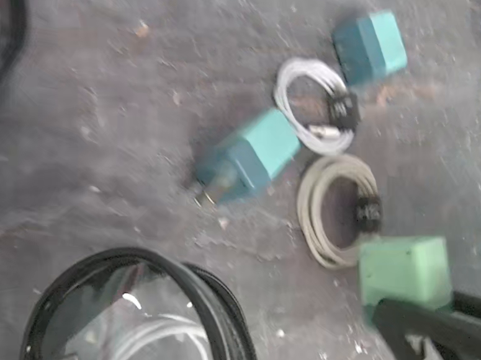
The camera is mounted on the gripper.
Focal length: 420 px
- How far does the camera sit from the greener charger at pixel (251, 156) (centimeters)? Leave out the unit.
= 21.4
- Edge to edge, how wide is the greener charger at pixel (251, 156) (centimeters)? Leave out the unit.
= 3.1
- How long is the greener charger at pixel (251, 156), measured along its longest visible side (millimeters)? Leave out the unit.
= 64
